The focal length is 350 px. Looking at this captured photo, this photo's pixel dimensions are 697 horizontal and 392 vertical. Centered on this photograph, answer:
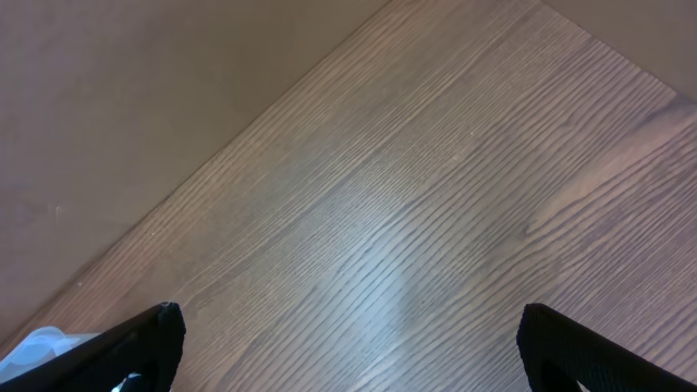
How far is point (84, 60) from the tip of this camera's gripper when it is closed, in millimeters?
365

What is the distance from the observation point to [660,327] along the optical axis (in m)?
0.38

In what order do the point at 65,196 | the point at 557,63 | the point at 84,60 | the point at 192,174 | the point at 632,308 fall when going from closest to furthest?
the point at 84,60 < the point at 632,308 < the point at 65,196 < the point at 557,63 < the point at 192,174

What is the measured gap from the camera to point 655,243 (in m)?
0.40

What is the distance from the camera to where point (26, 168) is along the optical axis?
0.36m

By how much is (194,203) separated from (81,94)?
0.734ft

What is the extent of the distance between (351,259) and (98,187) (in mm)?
335

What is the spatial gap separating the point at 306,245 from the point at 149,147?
0.784 ft

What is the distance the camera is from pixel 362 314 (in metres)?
0.45

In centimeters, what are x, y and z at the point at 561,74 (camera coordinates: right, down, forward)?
(28.9, -16.1, 46.9)

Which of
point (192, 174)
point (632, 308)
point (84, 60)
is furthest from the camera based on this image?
point (192, 174)

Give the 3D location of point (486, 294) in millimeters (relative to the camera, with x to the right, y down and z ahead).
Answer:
(170, 120, 424)

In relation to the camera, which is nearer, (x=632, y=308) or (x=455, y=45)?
(x=632, y=308)

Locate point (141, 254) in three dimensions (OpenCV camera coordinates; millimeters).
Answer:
(-309, 90, 531)

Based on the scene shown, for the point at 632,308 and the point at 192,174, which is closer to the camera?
the point at 632,308

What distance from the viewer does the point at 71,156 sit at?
386 mm

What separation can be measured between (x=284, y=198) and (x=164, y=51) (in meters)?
0.23

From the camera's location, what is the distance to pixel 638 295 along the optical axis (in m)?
0.39

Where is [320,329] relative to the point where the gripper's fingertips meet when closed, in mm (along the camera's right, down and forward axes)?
(-31, 138, 358)

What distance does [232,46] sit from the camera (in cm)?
42.1

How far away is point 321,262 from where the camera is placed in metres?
0.47

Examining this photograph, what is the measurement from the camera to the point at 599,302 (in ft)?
1.31

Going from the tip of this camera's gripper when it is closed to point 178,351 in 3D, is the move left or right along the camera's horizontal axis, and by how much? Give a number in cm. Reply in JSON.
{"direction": "left", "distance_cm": 4.6}

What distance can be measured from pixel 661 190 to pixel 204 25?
55.5cm

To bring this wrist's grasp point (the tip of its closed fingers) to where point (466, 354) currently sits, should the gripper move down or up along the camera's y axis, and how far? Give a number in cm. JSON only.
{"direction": "down", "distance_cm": 15.3}

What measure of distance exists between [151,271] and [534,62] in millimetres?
622

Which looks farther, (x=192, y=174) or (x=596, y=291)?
(x=192, y=174)
